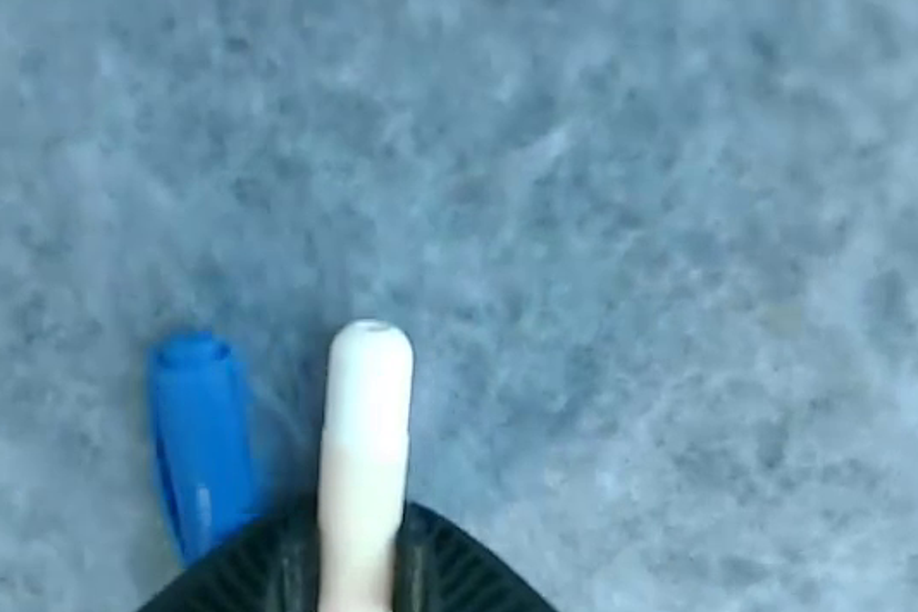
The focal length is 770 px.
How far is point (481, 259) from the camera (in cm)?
10.4
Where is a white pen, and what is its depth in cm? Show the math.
Pixel: (359, 480)
Edge pixels: (320, 553), (393, 558)
Apparent size = sqrt((393 - 320)^2 + (558 - 553)^2) = 73 px
Actual size ≈ 1.1 cm
Distance = focal length * actual size / apparent size = 770 * 1.1 / 73 = 11.6 cm
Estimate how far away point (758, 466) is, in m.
0.115
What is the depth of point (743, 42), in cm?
9.3
